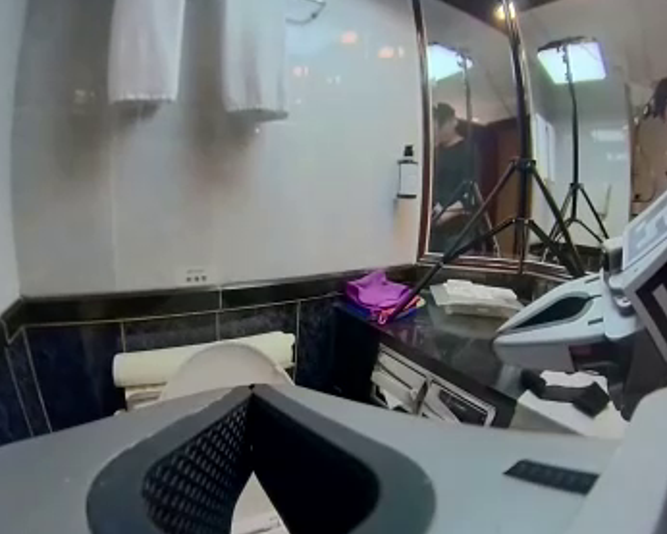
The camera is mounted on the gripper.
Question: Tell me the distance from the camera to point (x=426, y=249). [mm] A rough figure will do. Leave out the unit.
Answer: 1070

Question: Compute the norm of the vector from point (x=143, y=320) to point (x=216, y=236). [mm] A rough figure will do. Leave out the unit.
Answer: 267

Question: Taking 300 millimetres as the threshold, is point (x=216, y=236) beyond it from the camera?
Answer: yes

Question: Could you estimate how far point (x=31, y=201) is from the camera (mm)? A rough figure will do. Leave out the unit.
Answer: 372

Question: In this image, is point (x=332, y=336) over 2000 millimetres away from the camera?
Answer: no

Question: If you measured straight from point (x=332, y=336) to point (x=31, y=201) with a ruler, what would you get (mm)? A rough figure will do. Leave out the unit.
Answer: 874

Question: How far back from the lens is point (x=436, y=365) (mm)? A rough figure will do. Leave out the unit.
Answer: 622

